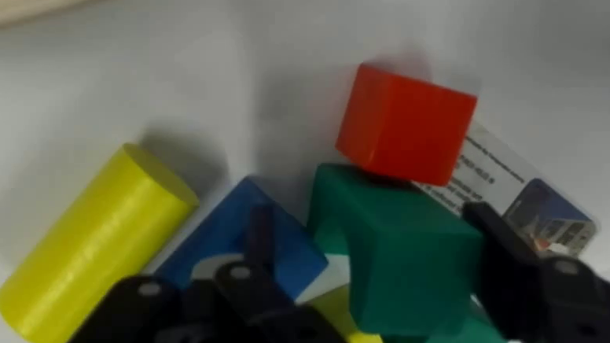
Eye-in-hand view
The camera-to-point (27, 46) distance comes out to 16.3 centimetres.
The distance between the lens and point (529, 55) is 20.5 centimetres.
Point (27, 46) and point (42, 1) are 6.3 centimetres apart.
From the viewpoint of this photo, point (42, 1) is 10.9 centimetres away.
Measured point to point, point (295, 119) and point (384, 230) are 6.1 centimetres apart.
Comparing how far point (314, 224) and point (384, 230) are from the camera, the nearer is point (384, 230).
